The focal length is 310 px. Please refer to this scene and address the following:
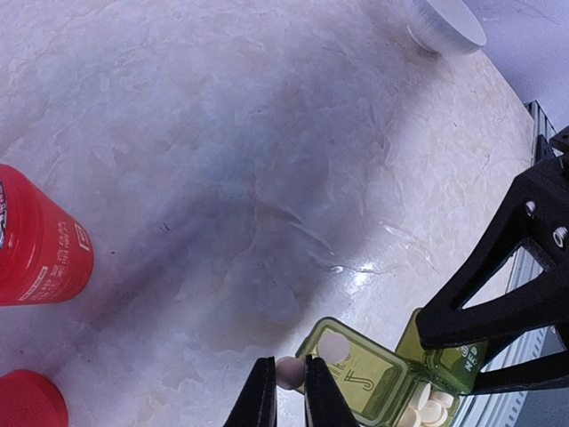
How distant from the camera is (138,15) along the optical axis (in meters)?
0.209

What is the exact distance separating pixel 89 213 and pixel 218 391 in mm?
135

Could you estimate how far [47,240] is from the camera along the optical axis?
91 millimetres

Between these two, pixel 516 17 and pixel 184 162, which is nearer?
pixel 184 162

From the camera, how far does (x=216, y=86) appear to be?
0.219 m

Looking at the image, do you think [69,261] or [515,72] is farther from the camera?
[515,72]

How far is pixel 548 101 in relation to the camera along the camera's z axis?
46.0cm

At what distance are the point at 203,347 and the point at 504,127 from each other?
1.545 feet

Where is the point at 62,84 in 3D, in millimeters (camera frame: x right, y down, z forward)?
(-163, -95, 175)

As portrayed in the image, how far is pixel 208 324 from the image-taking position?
0.177m

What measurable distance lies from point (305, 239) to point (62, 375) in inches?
7.20

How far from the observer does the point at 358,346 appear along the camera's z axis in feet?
0.328

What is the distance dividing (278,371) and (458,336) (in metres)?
0.057

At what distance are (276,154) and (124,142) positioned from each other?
10.7 centimetres

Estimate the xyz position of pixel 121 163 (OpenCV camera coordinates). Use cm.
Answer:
(-10.5, -3.2, 18.1)

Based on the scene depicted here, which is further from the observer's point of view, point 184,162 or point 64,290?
point 184,162

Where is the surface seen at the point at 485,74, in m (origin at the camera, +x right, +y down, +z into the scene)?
(0.322, -0.225, 0.400)

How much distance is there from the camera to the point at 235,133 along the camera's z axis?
0.704ft

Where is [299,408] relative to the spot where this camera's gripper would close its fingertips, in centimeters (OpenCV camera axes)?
(0.8, 7.9, 8.8)

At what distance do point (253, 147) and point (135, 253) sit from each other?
10.7cm

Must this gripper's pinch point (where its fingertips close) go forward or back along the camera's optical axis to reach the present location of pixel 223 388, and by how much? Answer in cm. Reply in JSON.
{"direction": "forward", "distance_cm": 7.6}

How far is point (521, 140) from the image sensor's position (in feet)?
1.278

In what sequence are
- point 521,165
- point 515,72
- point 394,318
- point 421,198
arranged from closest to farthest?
point 394,318 → point 421,198 → point 521,165 → point 515,72

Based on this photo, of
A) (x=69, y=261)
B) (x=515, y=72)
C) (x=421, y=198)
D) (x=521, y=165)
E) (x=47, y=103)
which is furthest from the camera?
(x=515, y=72)

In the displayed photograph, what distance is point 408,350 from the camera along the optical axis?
10.5 centimetres

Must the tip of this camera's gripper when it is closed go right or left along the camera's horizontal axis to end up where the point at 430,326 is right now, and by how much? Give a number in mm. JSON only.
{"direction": "right", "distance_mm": 47}

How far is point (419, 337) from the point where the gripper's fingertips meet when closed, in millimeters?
49
